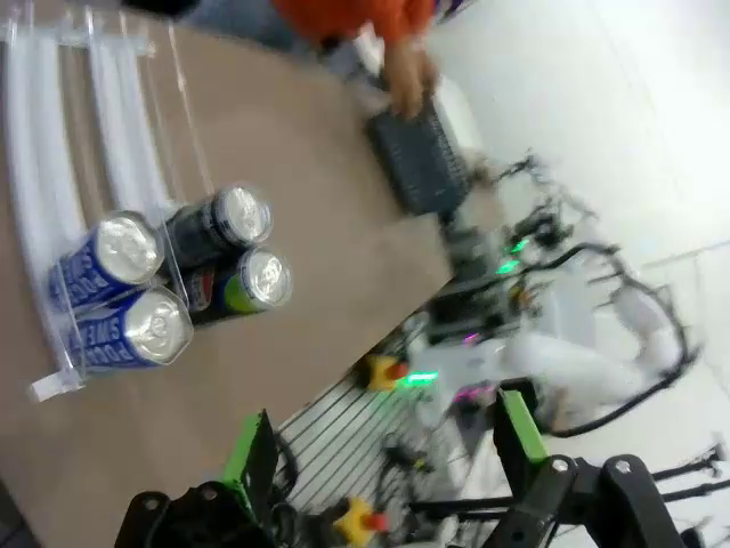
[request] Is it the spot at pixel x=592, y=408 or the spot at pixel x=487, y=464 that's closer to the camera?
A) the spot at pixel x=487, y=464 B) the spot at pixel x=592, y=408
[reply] B)
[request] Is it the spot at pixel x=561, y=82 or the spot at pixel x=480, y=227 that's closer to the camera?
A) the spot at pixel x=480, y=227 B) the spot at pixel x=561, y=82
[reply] A)
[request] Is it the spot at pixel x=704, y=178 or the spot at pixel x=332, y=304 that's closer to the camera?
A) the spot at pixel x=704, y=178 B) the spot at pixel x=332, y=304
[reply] B)
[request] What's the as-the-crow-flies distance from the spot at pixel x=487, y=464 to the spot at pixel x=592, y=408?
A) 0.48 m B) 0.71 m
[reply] A)
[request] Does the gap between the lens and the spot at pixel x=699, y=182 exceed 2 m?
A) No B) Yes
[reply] B)
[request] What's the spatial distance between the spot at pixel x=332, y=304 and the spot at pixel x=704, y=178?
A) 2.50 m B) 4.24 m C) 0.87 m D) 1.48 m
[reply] B)
